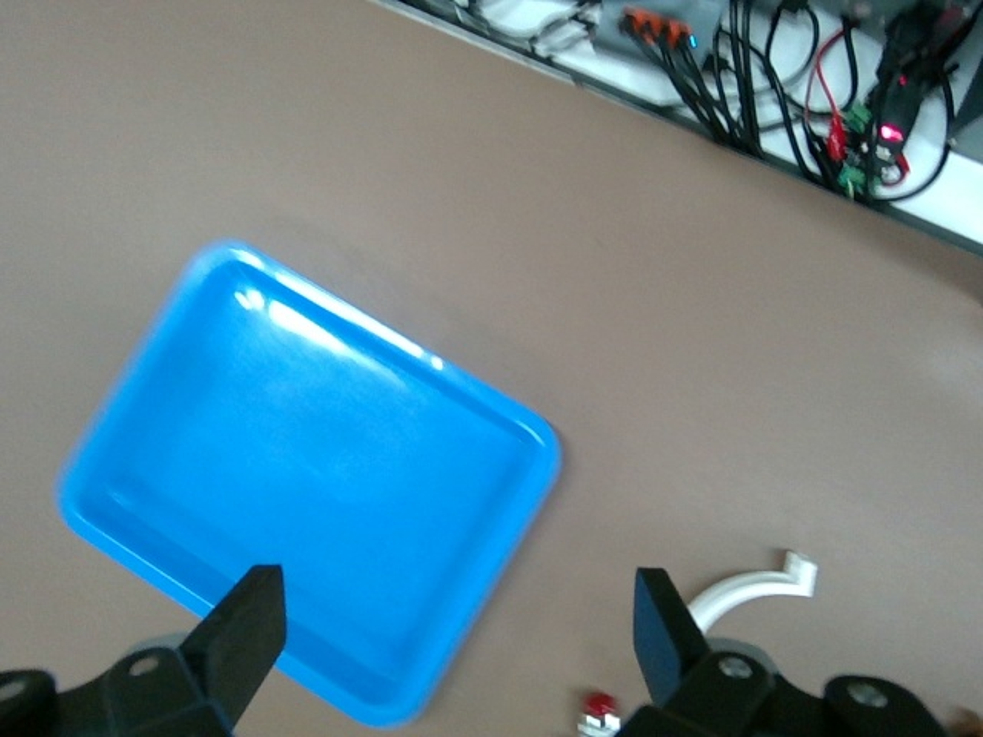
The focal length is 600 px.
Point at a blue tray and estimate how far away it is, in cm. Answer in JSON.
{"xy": [274, 429], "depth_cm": 48.5}
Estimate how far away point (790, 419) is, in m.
0.465
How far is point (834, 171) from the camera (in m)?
0.460
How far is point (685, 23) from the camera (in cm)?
45.0
